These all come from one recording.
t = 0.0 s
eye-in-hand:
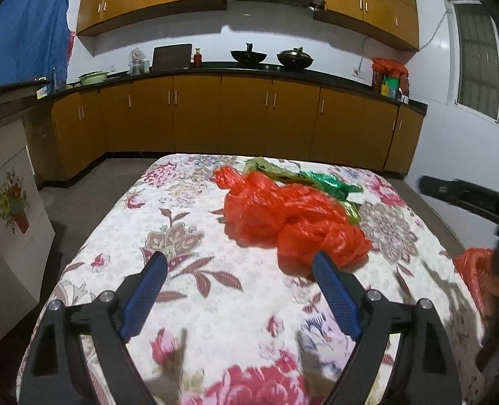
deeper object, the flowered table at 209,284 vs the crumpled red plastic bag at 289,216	The crumpled red plastic bag.
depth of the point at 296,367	11.8 cm.
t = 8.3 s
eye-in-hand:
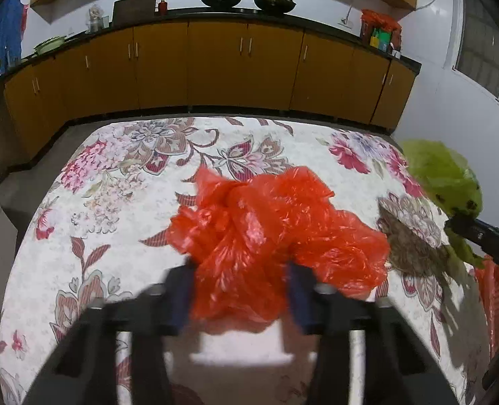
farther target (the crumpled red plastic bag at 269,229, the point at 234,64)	The point at 234,64.
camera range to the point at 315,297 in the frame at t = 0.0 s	17.7 cm.
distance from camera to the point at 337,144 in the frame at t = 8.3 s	26.8 cm.
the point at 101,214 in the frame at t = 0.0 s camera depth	98.6 cm.
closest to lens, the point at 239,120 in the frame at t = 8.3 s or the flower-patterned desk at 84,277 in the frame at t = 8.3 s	The flower-patterned desk at 84,277 in the frame at t = 8.3 s.
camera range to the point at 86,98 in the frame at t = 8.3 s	107.0 cm.
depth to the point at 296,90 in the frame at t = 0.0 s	134.8 cm.
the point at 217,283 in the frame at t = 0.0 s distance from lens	18.6 cm.
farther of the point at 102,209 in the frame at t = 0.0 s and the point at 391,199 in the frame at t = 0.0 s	The point at 102,209 in the frame at t = 0.0 s.
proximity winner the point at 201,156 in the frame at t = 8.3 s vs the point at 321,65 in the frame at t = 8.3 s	The point at 201,156 in the frame at t = 8.3 s.
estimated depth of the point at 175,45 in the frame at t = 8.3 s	97.7 cm.
